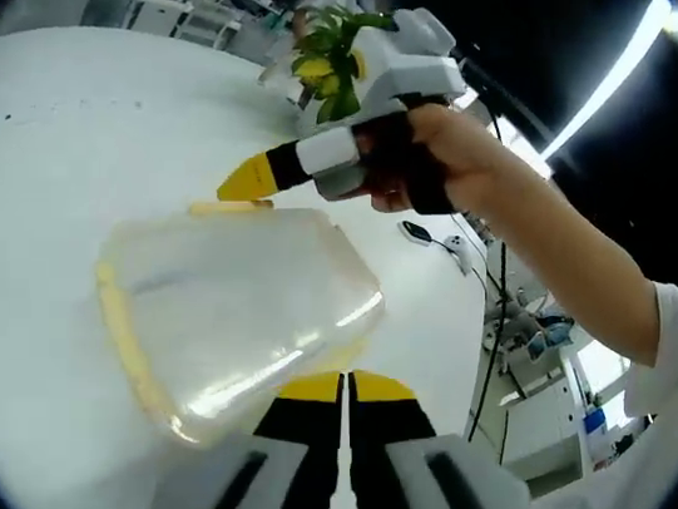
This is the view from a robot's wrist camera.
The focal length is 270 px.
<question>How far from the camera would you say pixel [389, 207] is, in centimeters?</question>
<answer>approximately 20.6 cm</answer>
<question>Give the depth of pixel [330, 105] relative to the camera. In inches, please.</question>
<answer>approximately 16.4 in</answer>
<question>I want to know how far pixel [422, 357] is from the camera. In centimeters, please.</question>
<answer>approximately 31.5 cm</answer>
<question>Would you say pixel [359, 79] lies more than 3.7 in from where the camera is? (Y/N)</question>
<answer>Y</answer>
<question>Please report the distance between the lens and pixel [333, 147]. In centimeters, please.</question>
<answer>approximately 13.3 cm</answer>
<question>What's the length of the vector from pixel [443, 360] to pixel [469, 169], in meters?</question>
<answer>approximately 0.296 m</answer>
